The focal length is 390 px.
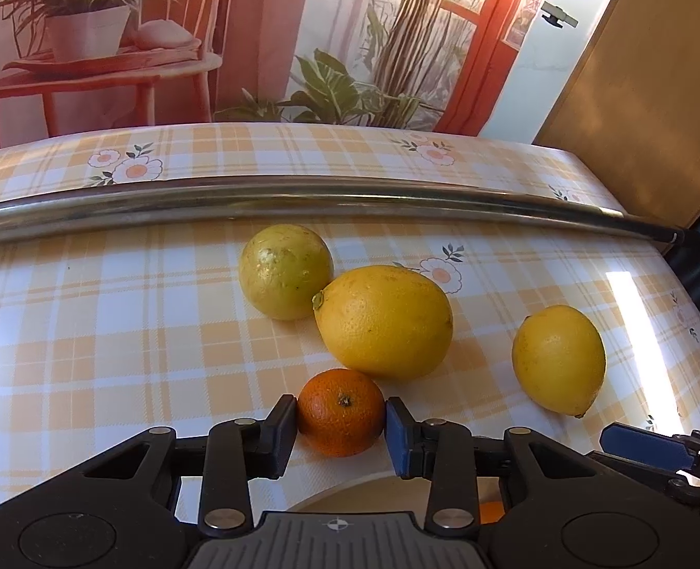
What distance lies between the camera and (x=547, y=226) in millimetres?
318

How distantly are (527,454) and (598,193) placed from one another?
501 millimetres

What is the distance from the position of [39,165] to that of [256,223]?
8.05 inches

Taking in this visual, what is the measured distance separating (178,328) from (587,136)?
633 mm

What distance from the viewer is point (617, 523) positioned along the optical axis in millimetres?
47

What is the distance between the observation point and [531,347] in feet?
0.611

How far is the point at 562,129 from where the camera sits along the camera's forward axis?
0.531m

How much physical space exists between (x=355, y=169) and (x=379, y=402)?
215mm

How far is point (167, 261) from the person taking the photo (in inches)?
7.95

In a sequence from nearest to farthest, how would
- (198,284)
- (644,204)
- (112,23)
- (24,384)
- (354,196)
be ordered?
(24,384), (198,284), (354,196), (112,23), (644,204)

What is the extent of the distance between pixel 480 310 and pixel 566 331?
0.069 meters

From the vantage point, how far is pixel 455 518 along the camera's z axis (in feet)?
0.191

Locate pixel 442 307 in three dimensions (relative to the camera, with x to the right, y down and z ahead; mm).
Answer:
(41, 10, 170)

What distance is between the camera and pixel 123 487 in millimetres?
60

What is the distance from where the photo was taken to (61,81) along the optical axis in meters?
0.424

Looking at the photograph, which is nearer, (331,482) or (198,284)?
(331,482)

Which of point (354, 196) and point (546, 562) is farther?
point (354, 196)

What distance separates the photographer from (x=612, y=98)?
0.450 metres

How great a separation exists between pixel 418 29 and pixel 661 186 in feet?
1.542

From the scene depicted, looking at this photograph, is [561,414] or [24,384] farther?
[561,414]

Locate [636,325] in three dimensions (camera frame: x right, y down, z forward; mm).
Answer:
(261, 32, 282)

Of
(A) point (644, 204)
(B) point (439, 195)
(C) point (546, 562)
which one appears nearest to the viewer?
(C) point (546, 562)

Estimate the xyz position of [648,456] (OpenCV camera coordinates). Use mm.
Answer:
(162, 88, 146)
